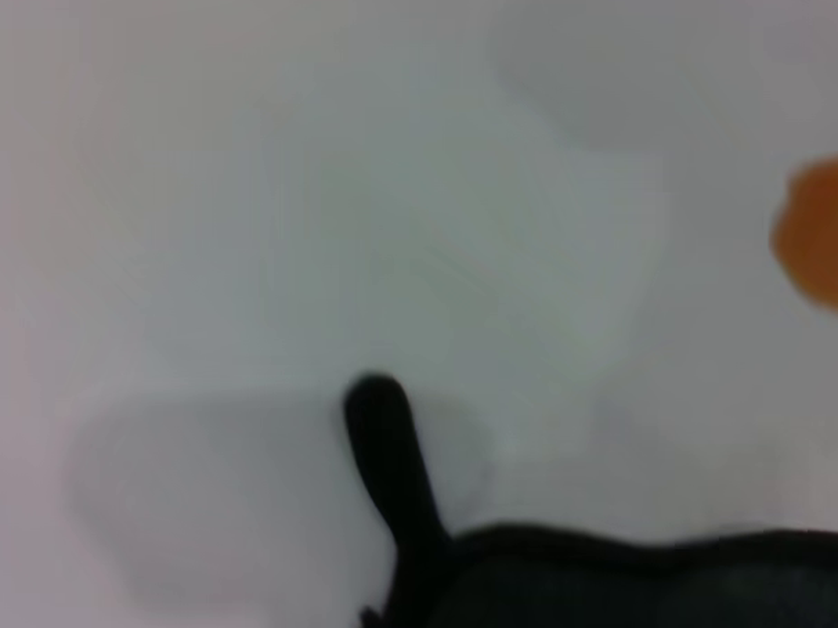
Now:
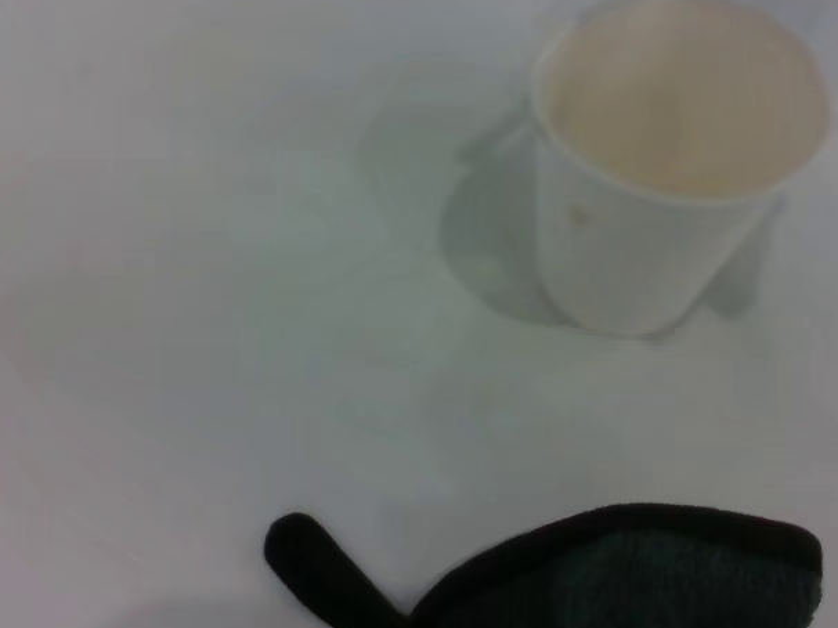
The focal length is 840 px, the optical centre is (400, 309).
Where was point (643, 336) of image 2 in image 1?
out of view
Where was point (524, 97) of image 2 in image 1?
out of view
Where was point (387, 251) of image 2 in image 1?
out of view
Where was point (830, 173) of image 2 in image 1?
out of view
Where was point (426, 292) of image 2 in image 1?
out of view
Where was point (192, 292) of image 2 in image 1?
out of view
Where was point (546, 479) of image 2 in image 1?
out of view
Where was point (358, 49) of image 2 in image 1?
out of view
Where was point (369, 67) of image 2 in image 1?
out of view
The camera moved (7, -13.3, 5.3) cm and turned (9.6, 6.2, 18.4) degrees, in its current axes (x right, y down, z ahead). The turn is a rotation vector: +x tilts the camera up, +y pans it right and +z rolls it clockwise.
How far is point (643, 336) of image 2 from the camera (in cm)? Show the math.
Match in image 1: out of view, so can't triangulate
Depth ≈ 26.9 cm
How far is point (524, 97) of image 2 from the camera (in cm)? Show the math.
Match in image 1: out of view, so can't triangulate
Depth ≈ 31.9 cm
